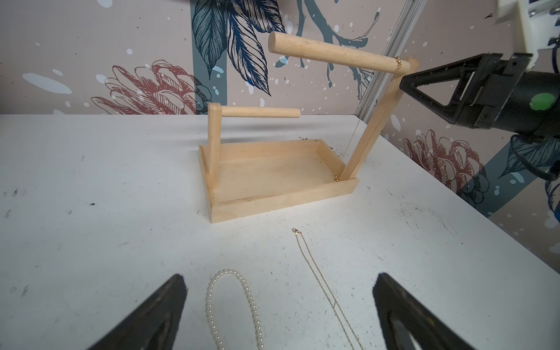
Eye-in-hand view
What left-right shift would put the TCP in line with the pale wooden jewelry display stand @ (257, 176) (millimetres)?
left by 43
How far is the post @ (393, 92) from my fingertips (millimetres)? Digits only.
323
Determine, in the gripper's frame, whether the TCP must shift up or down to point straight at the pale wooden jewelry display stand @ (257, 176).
down
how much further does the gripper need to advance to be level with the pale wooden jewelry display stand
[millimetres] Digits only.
295
